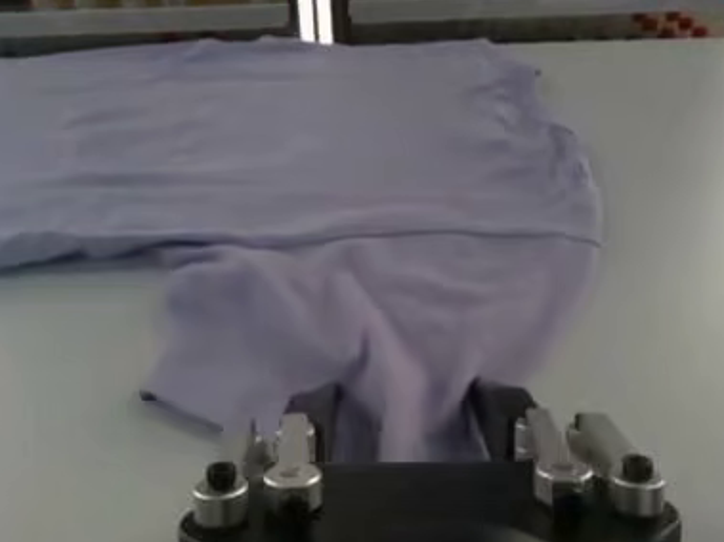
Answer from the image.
the spot at pixel <719, 392> z-depth: 24.9 cm.
the spot at pixel <660, 325> range from camera: 28.2 cm.
camera-to-spot at pixel <713, 397> distance: 24.7 cm.
distance camera to the spot at pixel <650, 386>: 25.3 cm.
camera depth of the spot at pixel <629, 363>: 26.4 cm.
3D distance between the spot at pixel <719, 392> and the spot at pixel <660, 325>: 4.2 cm.
